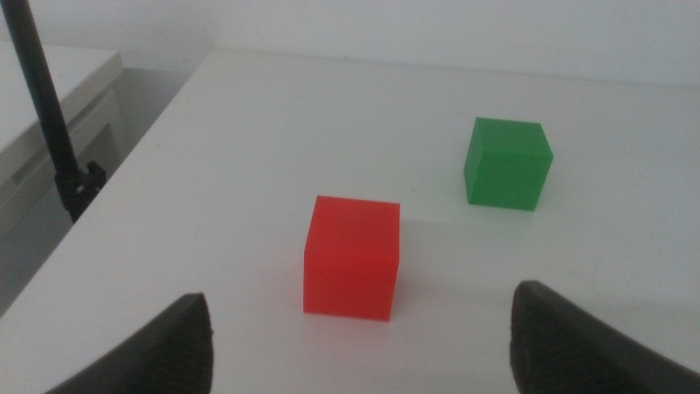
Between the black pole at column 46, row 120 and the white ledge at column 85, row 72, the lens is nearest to the black pole.
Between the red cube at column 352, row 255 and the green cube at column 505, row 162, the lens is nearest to the red cube.
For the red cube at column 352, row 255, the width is 4.9 centimetres.
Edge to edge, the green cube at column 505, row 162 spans 6.2 centimetres.
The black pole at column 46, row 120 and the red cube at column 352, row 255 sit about 30.2 centimetres from each other.
